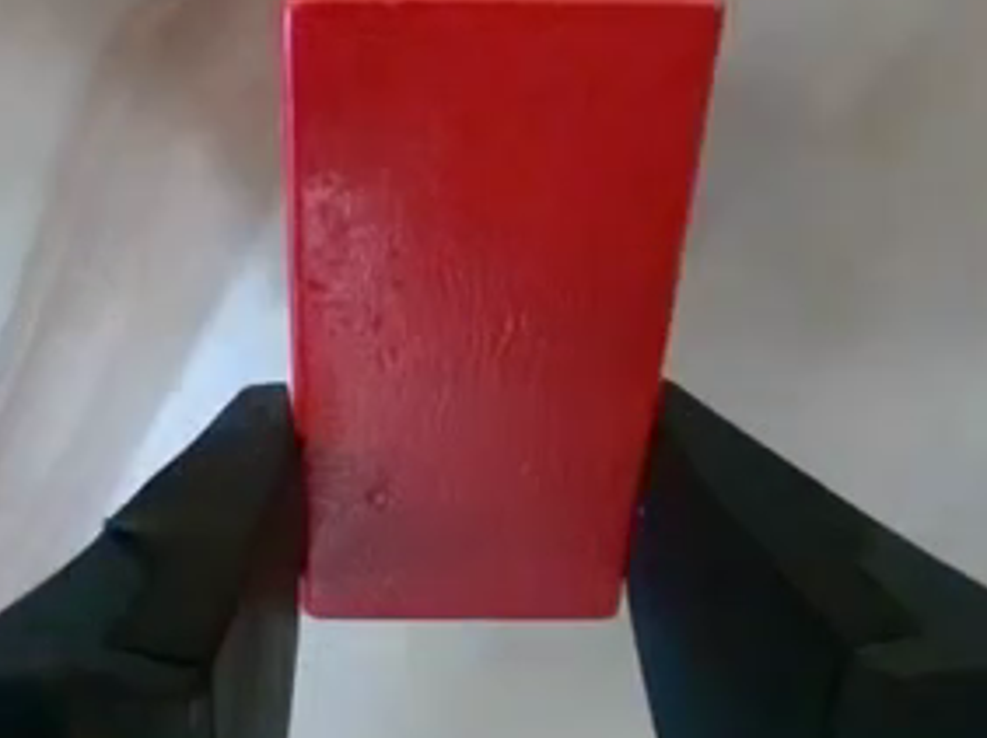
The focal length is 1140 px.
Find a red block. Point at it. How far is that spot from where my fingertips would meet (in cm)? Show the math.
Where the fingertips would meet: pixel (462, 446), depth ≈ 11.0 cm
Red block: pixel (502, 61), depth ≈ 7.7 cm
Ahead = object depth - fingertip depth = 7.7 - 11.0 = -3.3 cm
Right of the fingertips ≈ 0.0 cm
Down from the fingertips ≈ -3.2 cm
Straight-line distance = √(ahead² + right² + down²) = √((-3.3)² + 0.0² + (-3.2)²) = 4.6 cm
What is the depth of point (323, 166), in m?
0.081
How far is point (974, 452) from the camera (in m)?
0.129
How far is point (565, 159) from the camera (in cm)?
8.1
